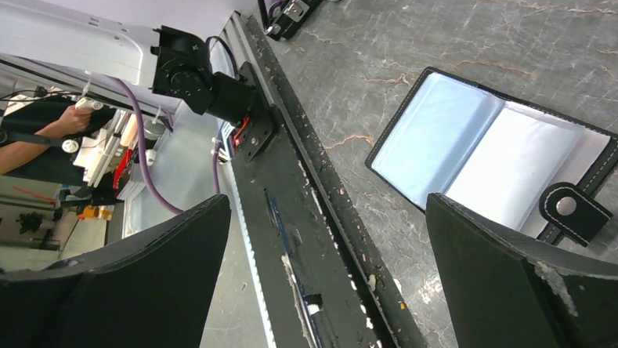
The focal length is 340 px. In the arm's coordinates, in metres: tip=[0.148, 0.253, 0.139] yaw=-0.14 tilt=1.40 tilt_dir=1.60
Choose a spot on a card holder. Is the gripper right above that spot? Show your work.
Card holder: at (577, 151)
Spot straight below the gripper: (459, 244)
Gap right in the picture ≈ 0.082 m
Gap up in the picture ≈ 0.041 m
Picture right, in the arm's axes = (cos(yaw), sin(yaw)) = (cos(-0.14), sin(-0.14)) = (0.990, -0.140)
Picture up, in the arm's axes = (-sin(yaw), cos(yaw)) = (0.140, 0.990)
Move = gap right × picture right + gap up × picture up = 0.082 × (0.990, -0.140) + 0.041 × (0.140, 0.990) = (0.087, 0.029) m
Goal = tip + move = (0.148, 0.253) + (0.087, 0.029) = (0.235, 0.282) m
Length of the move = √(0.087² + 0.029²) = 0.092 m
Lined up (within 0.02 m)? 0.092 ≥ 0.02, so no
